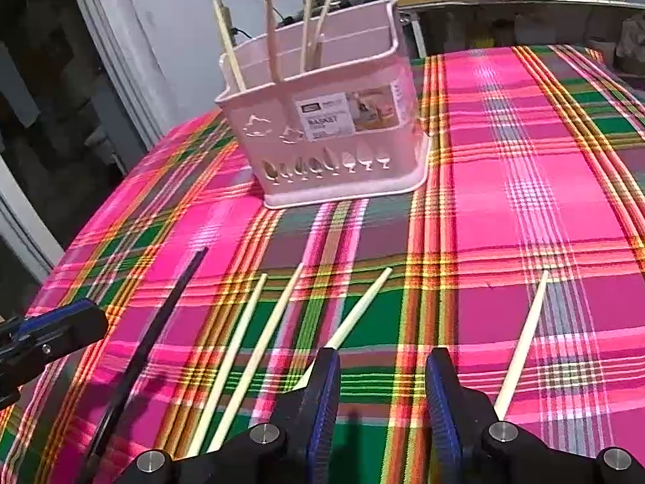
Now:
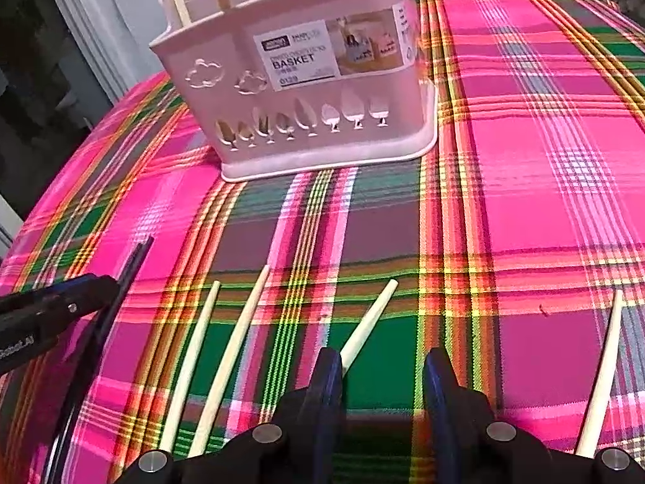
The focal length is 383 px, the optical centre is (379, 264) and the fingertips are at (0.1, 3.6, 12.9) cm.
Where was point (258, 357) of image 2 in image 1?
[294, 320]
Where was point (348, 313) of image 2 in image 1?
[357, 290]
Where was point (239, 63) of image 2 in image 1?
[284, 120]
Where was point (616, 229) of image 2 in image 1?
[551, 233]
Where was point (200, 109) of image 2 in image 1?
[252, 152]
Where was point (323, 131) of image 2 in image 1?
[343, 172]
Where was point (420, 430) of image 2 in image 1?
[402, 357]
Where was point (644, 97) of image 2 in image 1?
[595, 136]
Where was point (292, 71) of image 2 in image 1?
[321, 128]
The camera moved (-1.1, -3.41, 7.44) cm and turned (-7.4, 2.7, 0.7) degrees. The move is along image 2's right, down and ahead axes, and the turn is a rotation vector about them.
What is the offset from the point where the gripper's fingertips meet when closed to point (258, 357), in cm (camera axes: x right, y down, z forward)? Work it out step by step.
Same point in image 1: (294, 320)
Lens distortion: small
With the camera's turn undone = (294, 320) rotated by (7.4, -2.7, -0.7) degrees = (276, 272)
Disparity in y = 272 - 357 = -85 px
Pixels from centre = 272 - 264 = 8 px
Depth = (focal length * move down - pixels from centre * move ahead) / disparity = (383 * (-3.41) - 8 * 7.44) / (-85) = (-1306.03 - 59.52) / (-85) = -1365.55 / (-85) = 16.1 cm
Right of the camera ~ -5.4 cm
Down from the camera ~ 4.1 cm
From the fingertips = (right, down, depth) - fingertips = (-5.4, 4.1, 16.1) - (0.1, 3.6, 12.9) = (-5.5, 0.5, 3.2) cm
Between the fingers? no
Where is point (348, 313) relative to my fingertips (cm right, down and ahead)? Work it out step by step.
Same point in image 1: (357, 290)
Lens distortion: small
With the camera's turn undone = (357, 290) rotated by (7.4, -2.7, -0.7) degrees = (339, 241)
Disparity in y = 241 - 313 = -72 px
Pixels from centre = 241 - 264 = -23 px
Depth = (focal length * move down - pixels from centre * move ahead) / disparity = (383 * (-3.41) - (-23) * 7.44) / (-72) = (-1306.03 - (-171.12)) / (-72) = -1134.91 / (-72) = 15.8 cm
Right of the camera = (x - centre x) * depth / focal length = (348 - 379) * 15.8 / 383 = -1.3 cm
Down from the camera = (y - centre y) * depth / focal length = (313 - 264) * 15.8 / 383 = 2.0 cm
From the fingertips = (right, down, depth) - fingertips = (-1.3, 2.0, 15.8) - (0.1, 3.6, 12.9) = (-1.4, -1.6, 2.9) cm
Between the fingers? no
